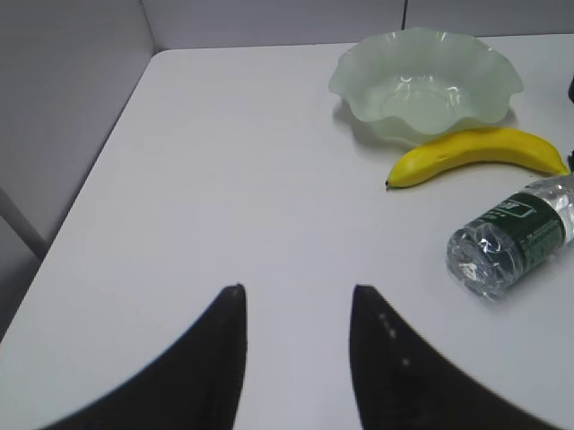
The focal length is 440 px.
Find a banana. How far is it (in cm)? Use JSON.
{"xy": [475, 153], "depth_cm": 47.3}
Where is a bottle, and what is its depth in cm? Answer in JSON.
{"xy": [517, 249], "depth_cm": 34.5}
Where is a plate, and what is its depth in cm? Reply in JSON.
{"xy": [425, 83], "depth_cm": 59.3}
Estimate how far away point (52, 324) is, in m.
0.40
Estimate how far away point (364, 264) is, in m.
0.41
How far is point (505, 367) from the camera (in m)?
0.34
